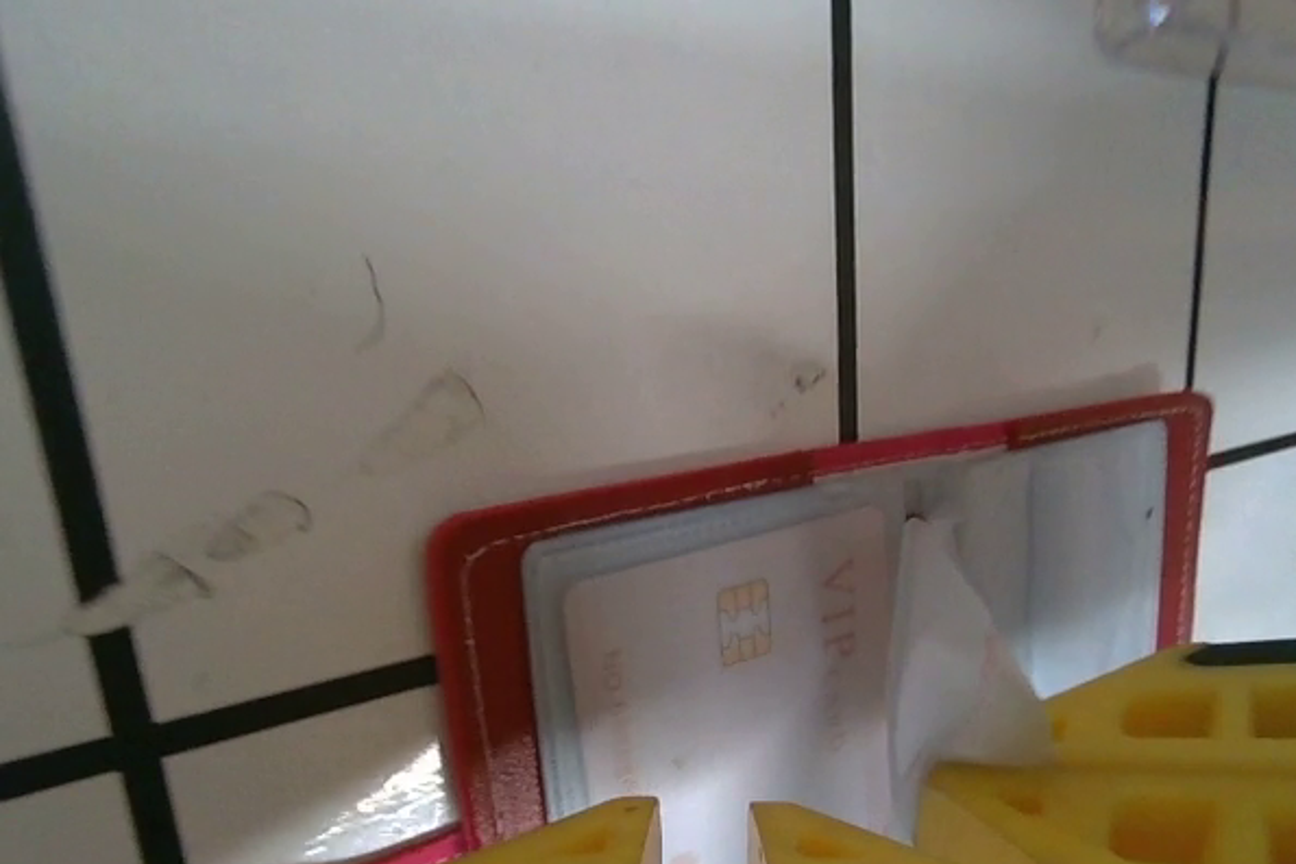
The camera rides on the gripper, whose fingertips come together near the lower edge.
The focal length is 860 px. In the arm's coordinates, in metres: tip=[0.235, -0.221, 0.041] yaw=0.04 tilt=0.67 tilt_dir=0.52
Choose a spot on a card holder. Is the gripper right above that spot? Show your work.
Card holder: pixel (491, 653)
Going straight down, the gripper lands at: (586, 751)
Error right in the picture ~ -0.012 m
Error up in the picture ~ 0.017 m
Picture right, in the arm's axes = (cos(yaw), sin(yaw)) = (cos(0.04), sin(0.04)) = (0.999, 0.040)
Picture up, in the arm's axes = (-sin(yaw), cos(yaw)) = (-0.040, 0.999)
Move = error right * picture right + error up * picture up = -0.012 * (0.999, 0.040) + 0.017 * (-0.040, 0.999) = (-0.013, 0.017) m
Goal = tip + move = (0.235, -0.221) + (-0.013, 0.017) = (0.222, -0.204) m
Length of the move = sqrt((-0.013)**2 + 0.017**2) = 0.021 m
Lined up (within 0.02 m)? 0.021 >= 0.02, so no
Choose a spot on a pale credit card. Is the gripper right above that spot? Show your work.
Pale credit card: pixel (698, 653)
Going straight down, the gripper lands at: (586, 751)
Error right in the picture ~ 0.018 m
Error up in the picture ~ 0.011 m
Picture right, in the arm's axes = (cos(yaw), sin(yaw)) = (cos(0.04), sin(0.04)) = (0.999, 0.040)
Picture up, in the arm's axes = (-sin(yaw), cos(yaw)) = (-0.040, 0.999)
Move = error right * picture right + error up * picture up = 0.018 * (0.999, 0.040) + 0.011 * (-0.040, 0.999) = (0.018, 0.012) m
Goal = tip + move = (0.235, -0.221) + (0.018, 0.012) = (0.253, -0.209) m
Length of the move = sqrt(0.018**2 + 0.012**2) = 0.022 m
Lined up (within 0.02 m)? 0.022 >= 0.02, so no
